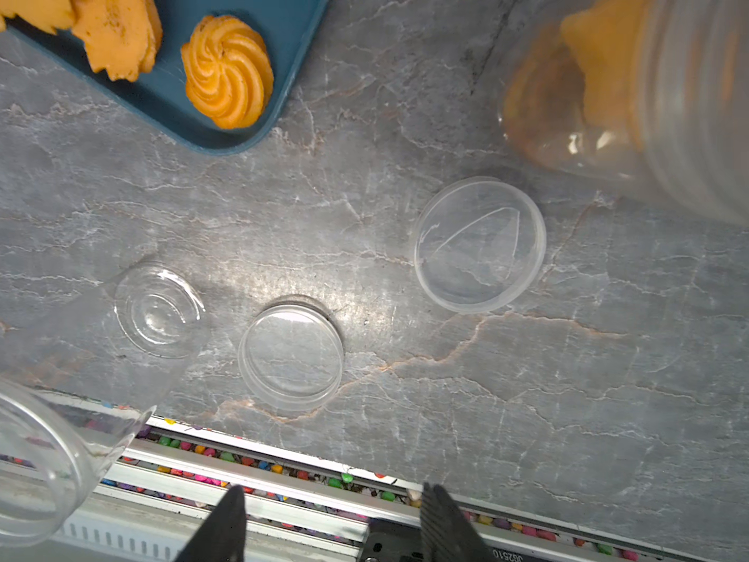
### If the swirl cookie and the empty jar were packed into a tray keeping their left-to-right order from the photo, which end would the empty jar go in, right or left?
left

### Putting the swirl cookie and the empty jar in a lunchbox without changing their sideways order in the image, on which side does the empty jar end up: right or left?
left

